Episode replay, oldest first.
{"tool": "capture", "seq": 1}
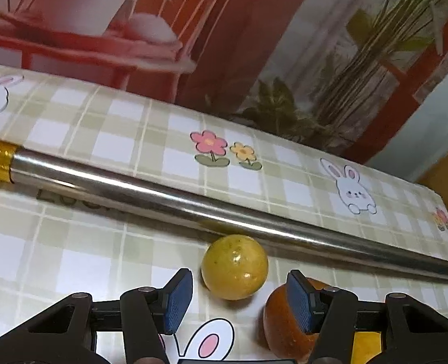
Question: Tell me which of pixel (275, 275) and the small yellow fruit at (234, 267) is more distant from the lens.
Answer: Pixel (275, 275) is deeper.

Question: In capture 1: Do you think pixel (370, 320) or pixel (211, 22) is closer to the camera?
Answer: Pixel (370, 320) is closest.

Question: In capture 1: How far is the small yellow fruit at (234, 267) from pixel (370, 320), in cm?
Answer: My estimate is 11.0 cm.

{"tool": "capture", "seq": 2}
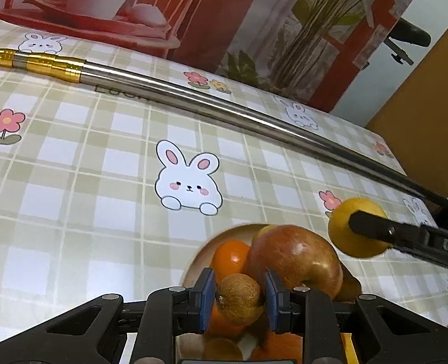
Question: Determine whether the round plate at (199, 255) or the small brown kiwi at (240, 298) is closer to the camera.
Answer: That would be the small brown kiwi.

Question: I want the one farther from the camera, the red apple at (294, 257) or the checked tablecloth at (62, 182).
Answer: That's the checked tablecloth.

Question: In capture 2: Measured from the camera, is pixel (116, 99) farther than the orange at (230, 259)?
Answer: Yep

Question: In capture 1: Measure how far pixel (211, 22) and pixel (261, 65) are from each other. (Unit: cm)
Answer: Roughly 11.4 cm in a straight line.

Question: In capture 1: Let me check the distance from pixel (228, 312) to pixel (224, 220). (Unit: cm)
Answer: Best guess: 6.6 cm.

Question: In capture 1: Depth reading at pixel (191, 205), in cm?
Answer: I'd say 21.4 cm.

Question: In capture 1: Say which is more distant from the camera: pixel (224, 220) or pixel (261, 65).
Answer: Pixel (261, 65) is further.

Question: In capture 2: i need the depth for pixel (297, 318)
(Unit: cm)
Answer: It's about 9.6 cm away.

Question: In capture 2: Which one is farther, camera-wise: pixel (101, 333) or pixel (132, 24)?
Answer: Pixel (132, 24), by depth.

